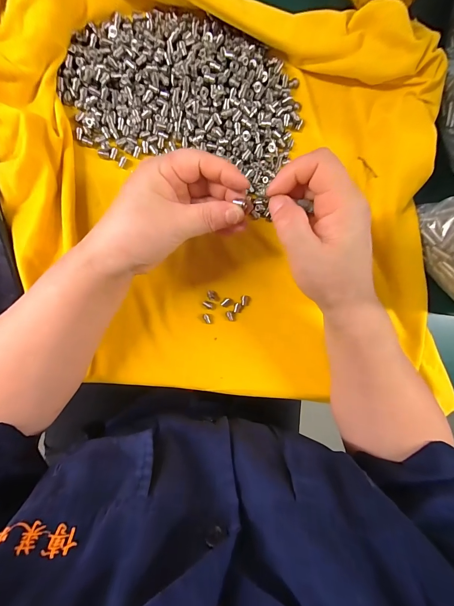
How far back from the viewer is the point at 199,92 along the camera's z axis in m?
0.256

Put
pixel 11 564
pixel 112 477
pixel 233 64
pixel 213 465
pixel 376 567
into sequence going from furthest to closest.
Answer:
1. pixel 233 64
2. pixel 213 465
3. pixel 112 477
4. pixel 376 567
5. pixel 11 564

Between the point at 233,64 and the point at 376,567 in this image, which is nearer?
the point at 376,567

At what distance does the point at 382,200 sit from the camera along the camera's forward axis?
28.3 centimetres

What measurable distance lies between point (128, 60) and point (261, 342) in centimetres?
28.8

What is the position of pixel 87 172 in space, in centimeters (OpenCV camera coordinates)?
(-13.4, -12.6, 26.8)

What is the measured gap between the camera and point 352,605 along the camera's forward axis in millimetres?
142

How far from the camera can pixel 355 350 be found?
21.9cm

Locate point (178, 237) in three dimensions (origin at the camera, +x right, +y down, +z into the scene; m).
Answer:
(-0.034, -0.047, 0.198)

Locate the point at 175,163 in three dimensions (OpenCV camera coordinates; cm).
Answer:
(-3.5, -9.5, 19.0)

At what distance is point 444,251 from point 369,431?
17.9cm

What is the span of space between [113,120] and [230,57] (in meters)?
0.120

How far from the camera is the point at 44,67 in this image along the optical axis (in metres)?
0.240

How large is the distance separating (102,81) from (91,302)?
8.05 inches

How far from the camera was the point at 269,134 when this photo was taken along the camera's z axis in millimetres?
266

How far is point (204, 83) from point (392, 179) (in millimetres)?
198

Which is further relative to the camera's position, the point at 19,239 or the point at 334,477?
the point at 19,239

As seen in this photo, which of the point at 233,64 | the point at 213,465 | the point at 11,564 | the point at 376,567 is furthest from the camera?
the point at 233,64

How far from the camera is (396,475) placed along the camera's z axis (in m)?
0.229

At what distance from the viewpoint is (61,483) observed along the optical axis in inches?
7.06

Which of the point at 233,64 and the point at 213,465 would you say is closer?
the point at 213,465

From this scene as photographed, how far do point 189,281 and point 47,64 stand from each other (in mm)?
222

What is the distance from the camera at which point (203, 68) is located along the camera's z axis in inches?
9.88
